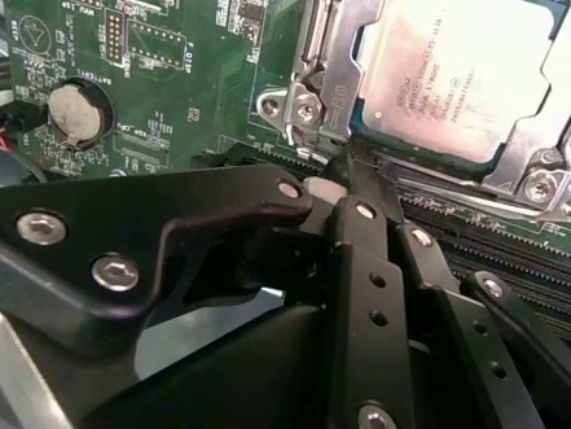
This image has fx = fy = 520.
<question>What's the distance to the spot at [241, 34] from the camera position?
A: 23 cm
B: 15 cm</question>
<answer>B</answer>
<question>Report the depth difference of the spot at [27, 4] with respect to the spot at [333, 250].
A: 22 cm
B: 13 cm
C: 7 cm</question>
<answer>C</answer>
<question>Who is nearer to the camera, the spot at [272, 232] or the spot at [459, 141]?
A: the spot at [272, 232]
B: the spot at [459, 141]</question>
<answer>A</answer>
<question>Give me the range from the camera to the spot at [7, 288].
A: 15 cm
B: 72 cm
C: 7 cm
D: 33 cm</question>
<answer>C</answer>
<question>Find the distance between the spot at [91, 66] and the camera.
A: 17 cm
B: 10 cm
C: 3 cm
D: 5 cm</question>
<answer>A</answer>
